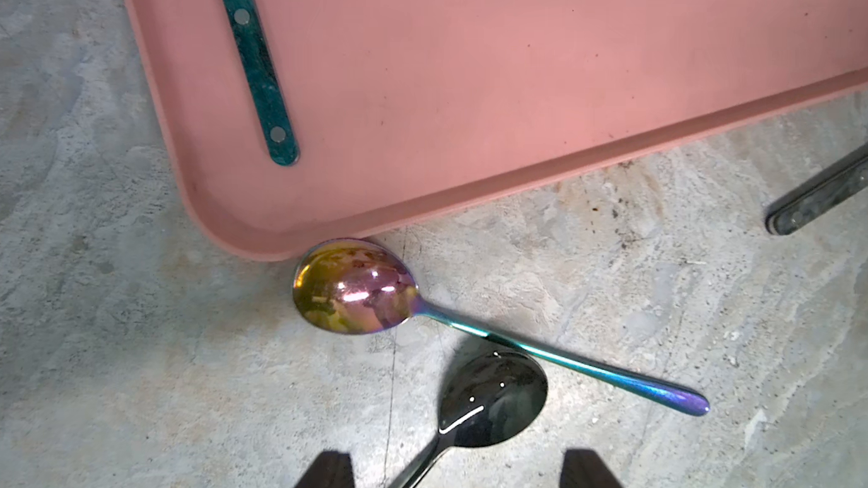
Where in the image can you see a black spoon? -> x=494, y=399
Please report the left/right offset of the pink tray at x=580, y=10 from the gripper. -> Right: 60 mm.
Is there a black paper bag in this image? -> No.
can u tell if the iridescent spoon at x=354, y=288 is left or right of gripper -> Left.
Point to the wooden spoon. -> Wooden spoon not found.
